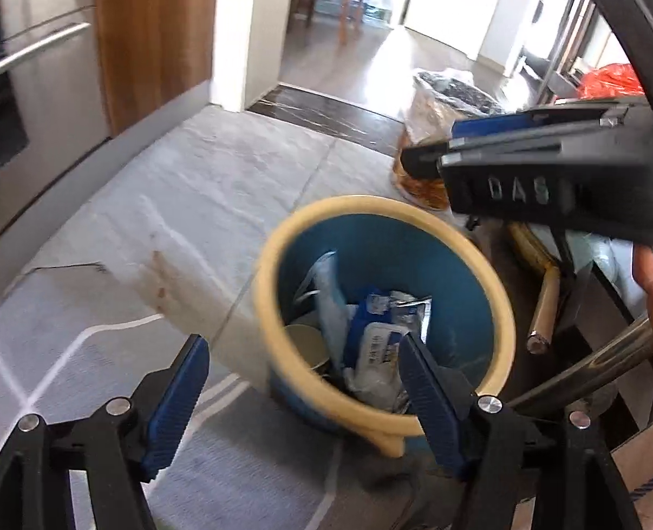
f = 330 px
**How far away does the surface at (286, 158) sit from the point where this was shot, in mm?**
~825 mm

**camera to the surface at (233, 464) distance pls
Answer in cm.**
~20.6 cm

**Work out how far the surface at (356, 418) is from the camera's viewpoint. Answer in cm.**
~21.2 cm

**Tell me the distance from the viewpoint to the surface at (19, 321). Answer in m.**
~0.213 m

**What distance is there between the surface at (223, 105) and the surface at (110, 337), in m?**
~0.911 m

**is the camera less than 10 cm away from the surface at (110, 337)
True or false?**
false

